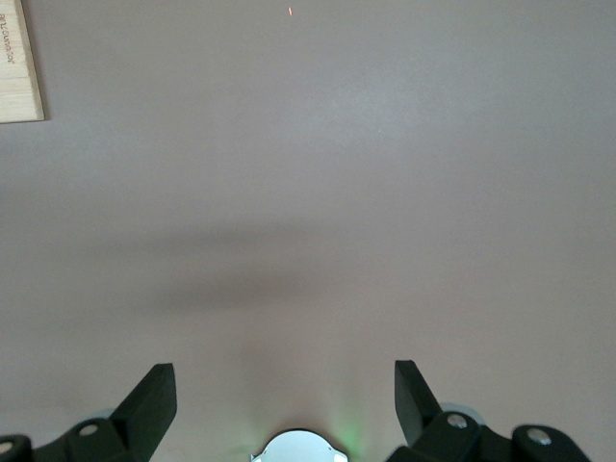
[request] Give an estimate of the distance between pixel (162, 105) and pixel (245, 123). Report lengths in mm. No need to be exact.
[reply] 140 millimeters
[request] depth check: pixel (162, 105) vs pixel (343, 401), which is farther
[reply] pixel (343, 401)
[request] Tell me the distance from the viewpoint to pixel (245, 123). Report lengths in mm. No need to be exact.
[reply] 610 millimeters
